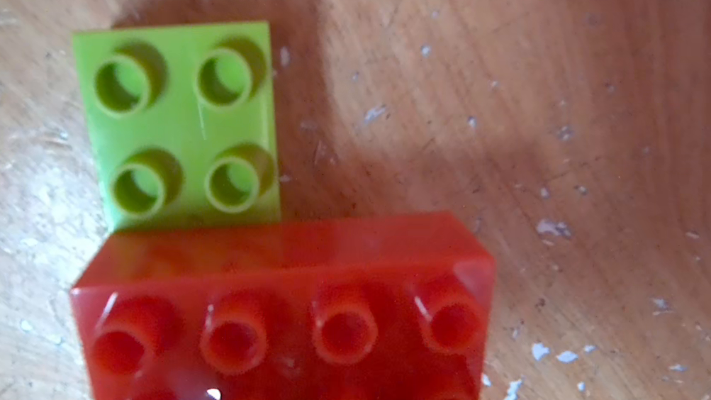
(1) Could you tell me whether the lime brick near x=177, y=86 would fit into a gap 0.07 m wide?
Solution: yes
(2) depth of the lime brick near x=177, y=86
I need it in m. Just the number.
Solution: 0.081
